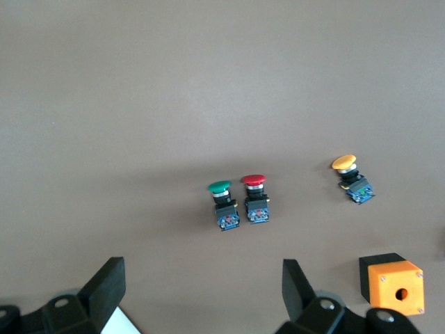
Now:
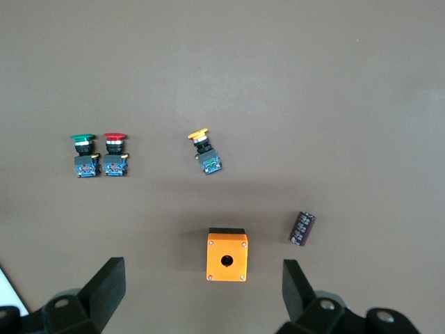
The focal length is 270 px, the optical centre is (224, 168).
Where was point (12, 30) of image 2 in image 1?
[130, 86]
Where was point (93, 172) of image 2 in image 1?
[237, 222]
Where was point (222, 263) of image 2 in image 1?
[397, 297]
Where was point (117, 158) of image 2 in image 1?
[263, 204]
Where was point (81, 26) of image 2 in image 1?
[202, 67]
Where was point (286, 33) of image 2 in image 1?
[422, 38]
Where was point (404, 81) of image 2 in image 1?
out of view
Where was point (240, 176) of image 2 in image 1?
[387, 198]
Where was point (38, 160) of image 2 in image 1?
[170, 218]
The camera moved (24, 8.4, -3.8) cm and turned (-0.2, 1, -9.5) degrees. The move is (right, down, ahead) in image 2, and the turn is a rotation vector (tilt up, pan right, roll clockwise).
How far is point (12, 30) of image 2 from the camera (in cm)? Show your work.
Match in image 1: (130, 86)
Lens distortion: small
With the camera's turn undone = (130, 86) rotated by (0.2, -1, 9.5) degrees = (140, 70)
Disparity in x = 140 − 12 = 128 px
Pixels from centre = 140 − 224 = -84 px
Depth = (focal length × move right − pixels from centre × move ahead) / disparity = (270 × 24 − (-84) × (-3.8)) / 128 = (6480 − 319.2) / 128 = 6160.8 / 128 = 48.1 cm
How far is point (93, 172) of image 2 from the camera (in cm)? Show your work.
Match in image 1: (237, 222)
Lens distortion: small
With the camera's turn undone = (237, 222) rotated by (0.2, -1, 9.5) degrees = (223, 222)
Disparity in x = 223 − 93 = 130 px
Pixels from centre = 223 − 224 = -1 px
Depth = (focal length × move right − pixels from centre × move ahead) / disparity = (270 × 24 − (-1) × (-3.8)) / 130 = (6480 − 3.8) / 130 = 6476.2 / 130 = 49.8 cm
